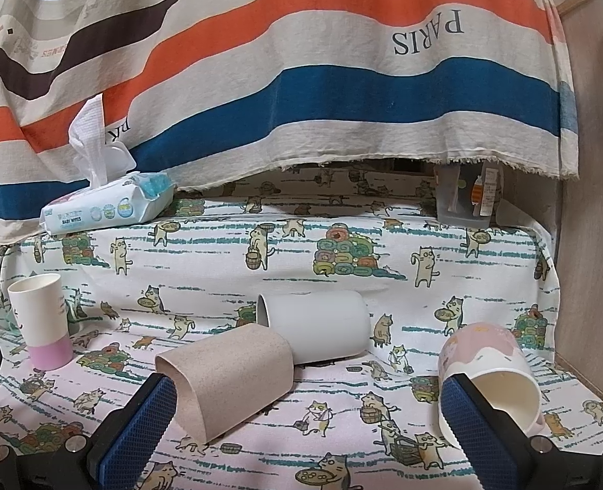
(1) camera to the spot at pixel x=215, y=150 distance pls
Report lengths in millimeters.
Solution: 418 millimeters
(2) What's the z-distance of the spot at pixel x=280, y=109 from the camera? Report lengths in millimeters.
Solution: 329 millimeters
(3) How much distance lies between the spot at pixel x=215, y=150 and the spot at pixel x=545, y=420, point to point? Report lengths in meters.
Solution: 0.501 meters
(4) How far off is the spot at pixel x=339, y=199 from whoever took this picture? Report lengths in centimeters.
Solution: 47.7 centimeters
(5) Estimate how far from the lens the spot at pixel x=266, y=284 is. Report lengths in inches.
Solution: 14.5 inches
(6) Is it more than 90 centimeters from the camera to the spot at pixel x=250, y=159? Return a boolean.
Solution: false
